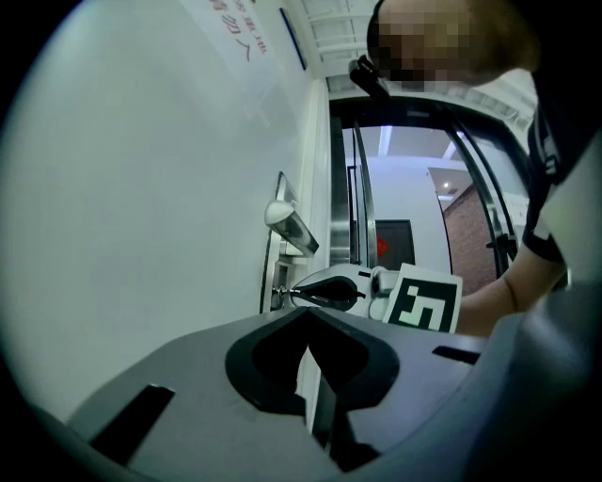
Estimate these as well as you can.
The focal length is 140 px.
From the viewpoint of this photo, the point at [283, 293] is 217 millimetres away.
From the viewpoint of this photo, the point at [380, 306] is 134 millimetres away.
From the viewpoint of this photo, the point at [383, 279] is 133 millimetres away.
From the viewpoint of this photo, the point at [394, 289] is 120 millimetres away.
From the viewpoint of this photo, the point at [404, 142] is 2974 millimetres away.
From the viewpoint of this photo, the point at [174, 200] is 80 millimetres away.
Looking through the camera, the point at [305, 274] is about 263 millimetres away.
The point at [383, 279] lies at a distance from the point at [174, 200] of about 196 millimetres.
